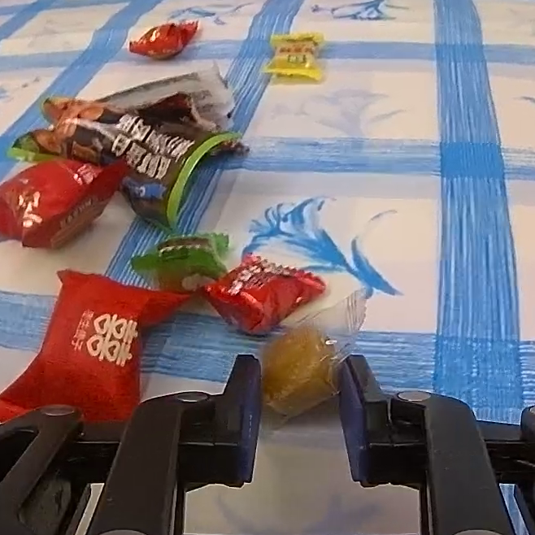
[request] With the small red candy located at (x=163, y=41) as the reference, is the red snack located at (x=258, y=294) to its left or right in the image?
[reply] right
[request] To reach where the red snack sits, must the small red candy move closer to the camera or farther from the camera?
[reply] closer
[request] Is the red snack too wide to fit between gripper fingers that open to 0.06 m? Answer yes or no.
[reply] No.
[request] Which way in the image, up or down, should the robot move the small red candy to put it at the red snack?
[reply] down
